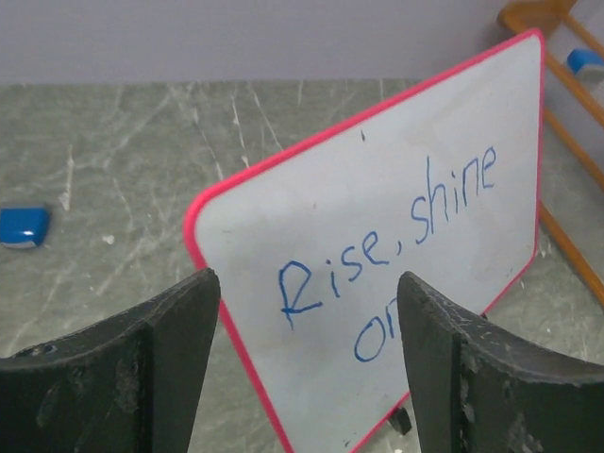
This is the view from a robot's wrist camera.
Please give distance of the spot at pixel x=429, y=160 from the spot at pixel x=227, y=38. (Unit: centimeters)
40.5 cm

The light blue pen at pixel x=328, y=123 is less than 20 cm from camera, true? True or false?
not visible

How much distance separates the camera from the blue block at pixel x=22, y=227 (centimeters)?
45.7 cm

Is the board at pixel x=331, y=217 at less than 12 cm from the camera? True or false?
false

